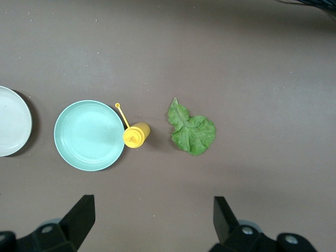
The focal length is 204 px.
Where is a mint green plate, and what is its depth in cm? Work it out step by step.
Pixel: (88, 135)
Endpoints: (89, 100), (89, 170)
Span in the image = 170 - 100 = 70 px
True span ≈ 19.7 cm
Distance = focal length × true span / span in the image = 204 × 19.7 / 70 = 57.4 cm
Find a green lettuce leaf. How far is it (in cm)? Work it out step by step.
Pixel: (192, 131)
Endpoints: (168, 117), (210, 144)
Span in the image = √((210 - 168)² + (144 - 117)²) = 50 px
True span ≈ 14.4 cm
Distance = focal length × true span / span in the image = 204 × 14.4 / 50 = 58.8 cm
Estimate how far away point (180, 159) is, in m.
0.593
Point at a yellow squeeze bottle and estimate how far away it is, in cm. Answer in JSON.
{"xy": [136, 134], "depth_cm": 43.2}
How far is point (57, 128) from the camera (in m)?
0.558
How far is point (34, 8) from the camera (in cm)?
55.6
